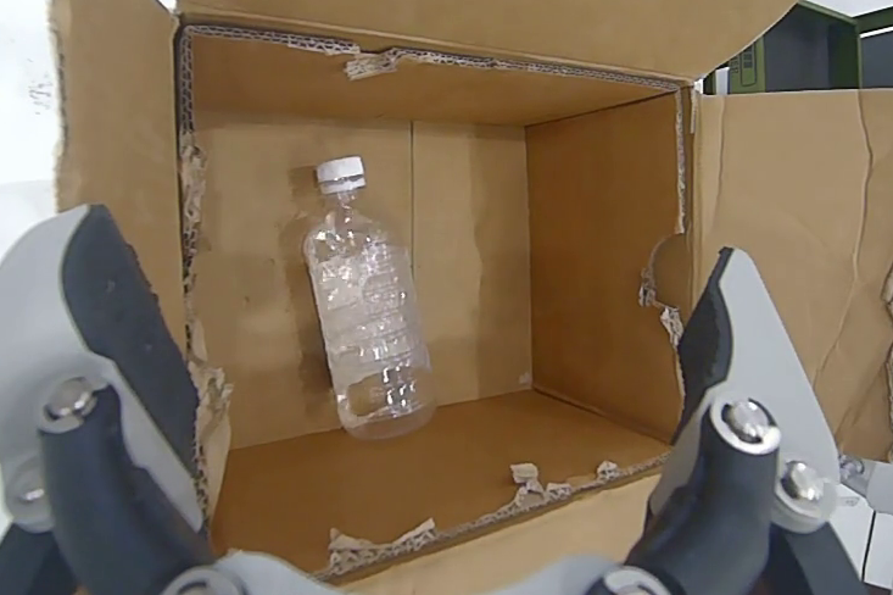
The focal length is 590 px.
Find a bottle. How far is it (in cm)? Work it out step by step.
Pixel: (361, 271)
Edge pixels: (318, 307), (413, 287)
Span in pixels = √((413 - 318)² + (307 - 287)²) = 97 px
Real span ≈ 6.3 cm
Distance = focal length × real span / span in pixels = 590 × 6.3 / 97 = 38.3 cm
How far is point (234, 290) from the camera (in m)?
0.39
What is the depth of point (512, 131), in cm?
49.0
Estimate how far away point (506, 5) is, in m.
0.26
